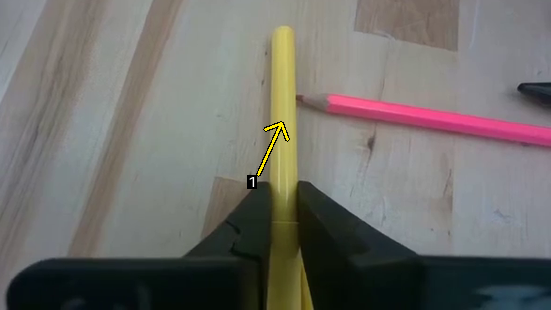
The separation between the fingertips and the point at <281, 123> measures 2.7 cm.
